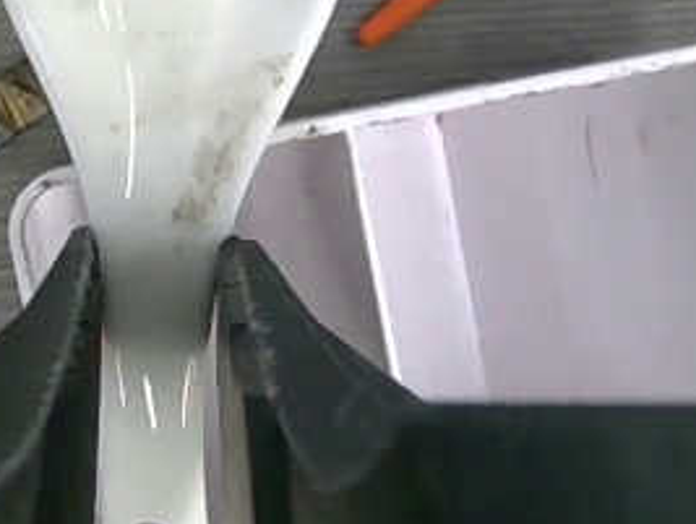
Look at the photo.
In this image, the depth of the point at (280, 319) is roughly 11.4 centimetres.
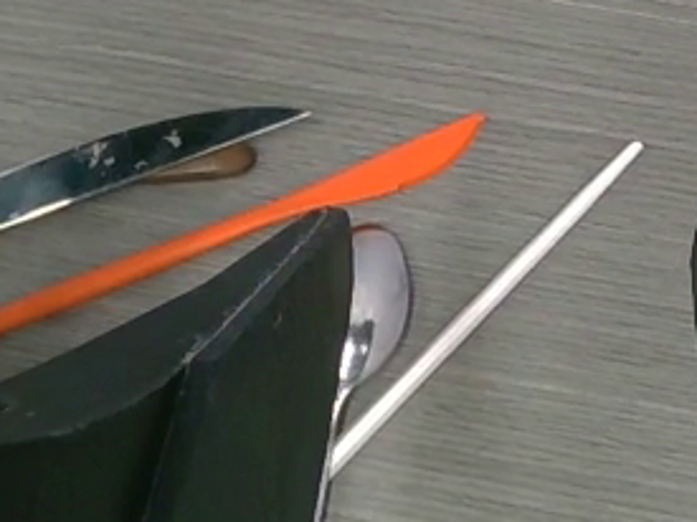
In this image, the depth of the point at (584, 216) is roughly 31.7 centimetres.
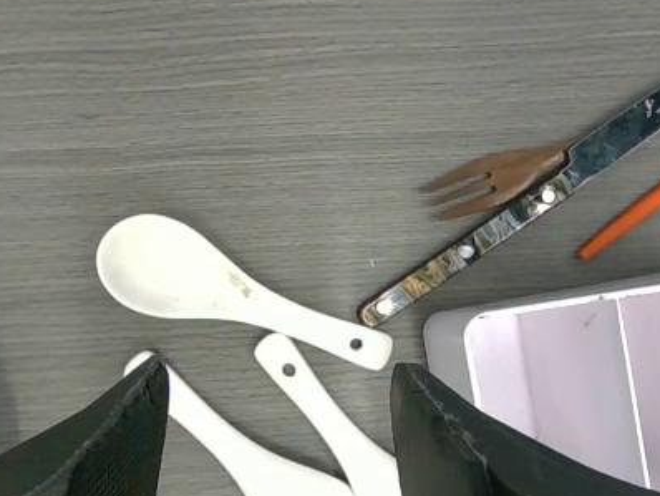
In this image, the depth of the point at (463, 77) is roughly 31.9 centimetres.
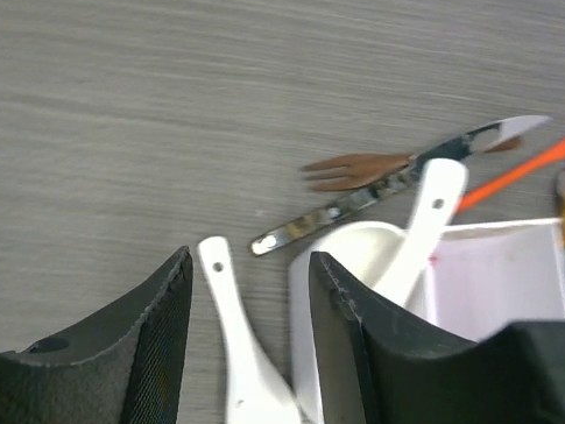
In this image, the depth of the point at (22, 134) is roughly 28.1 centimetres.
